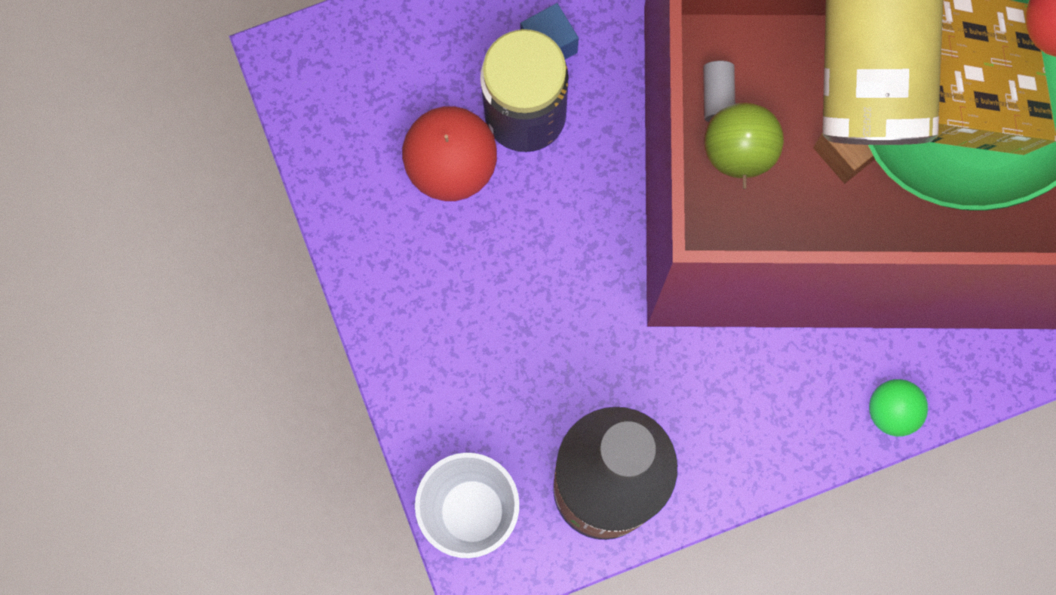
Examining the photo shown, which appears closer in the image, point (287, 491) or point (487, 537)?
point (487, 537)

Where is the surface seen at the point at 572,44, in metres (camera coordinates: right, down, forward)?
(0.035, -0.197, 1.135)

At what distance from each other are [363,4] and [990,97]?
48.9 centimetres

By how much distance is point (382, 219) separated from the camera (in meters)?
1.135

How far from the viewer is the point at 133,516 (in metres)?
1.744

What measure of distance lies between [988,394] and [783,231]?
19.7cm

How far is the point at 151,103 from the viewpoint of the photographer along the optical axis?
6.064 ft

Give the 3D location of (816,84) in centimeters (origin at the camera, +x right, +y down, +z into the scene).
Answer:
(22.8, -16.8, 115.1)

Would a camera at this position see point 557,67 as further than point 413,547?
No

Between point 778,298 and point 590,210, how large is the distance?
19.0 centimetres

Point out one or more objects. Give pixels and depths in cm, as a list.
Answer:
- ball [898,408]: 106.0 cm
- jar [525,90]: 104.3 cm

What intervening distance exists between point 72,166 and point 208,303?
25.1 cm

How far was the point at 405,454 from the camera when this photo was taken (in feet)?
3.602

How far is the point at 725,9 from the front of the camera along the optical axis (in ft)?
3.782

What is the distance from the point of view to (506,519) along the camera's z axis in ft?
3.424

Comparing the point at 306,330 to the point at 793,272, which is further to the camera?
the point at 306,330

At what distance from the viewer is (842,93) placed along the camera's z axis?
3.073 feet

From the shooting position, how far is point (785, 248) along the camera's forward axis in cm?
112.5
